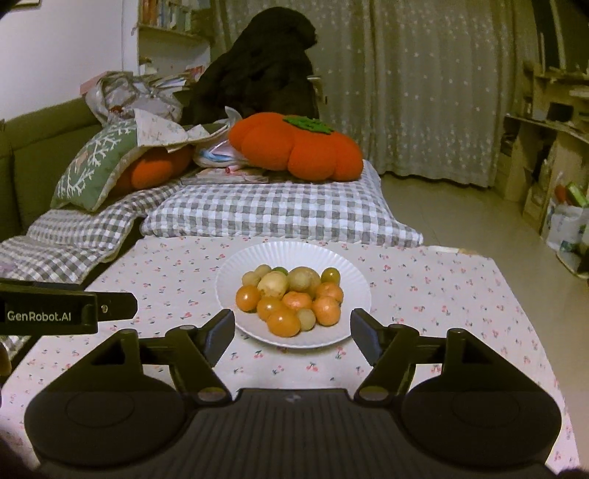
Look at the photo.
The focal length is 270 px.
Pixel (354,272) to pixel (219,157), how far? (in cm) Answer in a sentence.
The actual distance between pixel (354,272) and pixel (219,157) is close to 54.4 cm.
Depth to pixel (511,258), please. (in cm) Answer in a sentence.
From the viewpoint of this photo, pixel (511,258) is 105.2 cm away.
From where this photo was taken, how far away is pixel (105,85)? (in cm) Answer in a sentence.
Looking through the camera, pixel (105,85) is about 77.9 cm away.
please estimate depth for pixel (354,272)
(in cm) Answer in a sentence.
The range from the camera to pixel (354,272) is 40.1 cm.
